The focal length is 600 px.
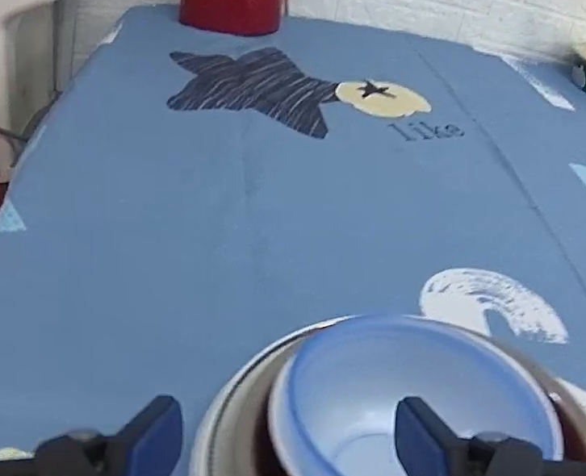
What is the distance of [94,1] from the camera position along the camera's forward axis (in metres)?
0.807

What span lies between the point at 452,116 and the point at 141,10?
0.449 meters

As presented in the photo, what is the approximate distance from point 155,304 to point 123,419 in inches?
3.21

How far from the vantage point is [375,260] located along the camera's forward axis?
40.3 centimetres

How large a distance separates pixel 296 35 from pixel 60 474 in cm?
75.1

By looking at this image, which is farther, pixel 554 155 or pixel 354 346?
pixel 554 155

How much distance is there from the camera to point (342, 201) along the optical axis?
456mm

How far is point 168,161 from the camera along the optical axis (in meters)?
0.462

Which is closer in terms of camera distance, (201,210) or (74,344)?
(74,344)

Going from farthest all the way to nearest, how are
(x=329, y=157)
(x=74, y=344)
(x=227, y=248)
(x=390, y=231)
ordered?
1. (x=329, y=157)
2. (x=390, y=231)
3. (x=227, y=248)
4. (x=74, y=344)

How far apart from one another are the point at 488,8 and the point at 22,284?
0.804m

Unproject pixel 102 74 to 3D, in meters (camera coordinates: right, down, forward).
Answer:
(-0.196, -0.169, 0.584)

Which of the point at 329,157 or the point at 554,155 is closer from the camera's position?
the point at 329,157

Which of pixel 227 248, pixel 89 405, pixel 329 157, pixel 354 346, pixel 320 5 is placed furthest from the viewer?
pixel 320 5

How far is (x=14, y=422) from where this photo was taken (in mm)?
258

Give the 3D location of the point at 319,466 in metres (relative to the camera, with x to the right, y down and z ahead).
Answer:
(0.008, 0.072, 0.182)

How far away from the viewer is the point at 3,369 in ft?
0.920

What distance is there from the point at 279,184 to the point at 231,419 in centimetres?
25.8

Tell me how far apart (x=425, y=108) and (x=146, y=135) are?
0.306m

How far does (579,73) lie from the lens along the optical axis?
2.744 ft

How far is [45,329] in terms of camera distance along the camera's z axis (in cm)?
30.8

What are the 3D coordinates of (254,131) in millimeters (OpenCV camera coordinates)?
(-33, -93, 521)

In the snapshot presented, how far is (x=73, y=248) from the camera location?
0.365 meters
